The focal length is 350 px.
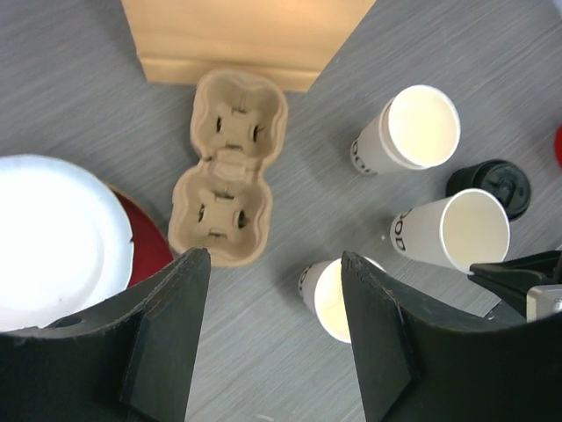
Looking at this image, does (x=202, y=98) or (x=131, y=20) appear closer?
(x=131, y=20)

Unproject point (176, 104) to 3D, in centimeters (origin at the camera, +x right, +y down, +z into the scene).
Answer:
(-13.3, -13.8, 43.6)

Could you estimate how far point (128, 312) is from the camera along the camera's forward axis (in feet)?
0.26

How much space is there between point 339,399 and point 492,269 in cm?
26.2

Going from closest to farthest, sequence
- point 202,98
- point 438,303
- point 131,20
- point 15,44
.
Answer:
1. point 438,303
2. point 131,20
3. point 202,98
4. point 15,44

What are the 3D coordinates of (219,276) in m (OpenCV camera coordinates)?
(-0.077, 0.079, 0.431)

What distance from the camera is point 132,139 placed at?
0.42m

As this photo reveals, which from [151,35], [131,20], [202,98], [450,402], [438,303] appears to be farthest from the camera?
[202,98]

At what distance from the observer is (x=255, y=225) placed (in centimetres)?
37.1

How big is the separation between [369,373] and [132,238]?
0.33 meters

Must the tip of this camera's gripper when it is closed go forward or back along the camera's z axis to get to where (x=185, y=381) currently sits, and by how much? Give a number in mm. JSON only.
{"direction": "back", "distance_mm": 36}

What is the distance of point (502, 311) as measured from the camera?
0.52m

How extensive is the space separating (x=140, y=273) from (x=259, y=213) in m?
0.16

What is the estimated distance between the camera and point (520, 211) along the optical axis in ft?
1.49

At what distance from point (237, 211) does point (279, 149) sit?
0.09 m

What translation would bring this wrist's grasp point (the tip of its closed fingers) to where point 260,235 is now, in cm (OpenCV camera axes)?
(-1.9, 0.5, 21.9)

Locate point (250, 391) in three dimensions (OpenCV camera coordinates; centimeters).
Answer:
(-3.9, 22.2, 42.7)

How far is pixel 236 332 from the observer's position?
0.43 metres

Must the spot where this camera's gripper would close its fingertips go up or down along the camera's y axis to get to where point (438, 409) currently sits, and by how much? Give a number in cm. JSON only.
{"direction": "down", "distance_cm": 2.0}

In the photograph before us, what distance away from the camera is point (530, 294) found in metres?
0.22

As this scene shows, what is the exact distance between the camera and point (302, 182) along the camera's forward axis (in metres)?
0.47

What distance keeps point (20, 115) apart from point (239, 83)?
25.7cm

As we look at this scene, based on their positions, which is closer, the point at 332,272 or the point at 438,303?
the point at 438,303

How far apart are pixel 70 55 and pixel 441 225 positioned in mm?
465

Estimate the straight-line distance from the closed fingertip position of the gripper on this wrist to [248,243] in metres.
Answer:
0.23

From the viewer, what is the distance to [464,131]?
53.1cm

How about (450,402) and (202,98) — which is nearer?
(450,402)
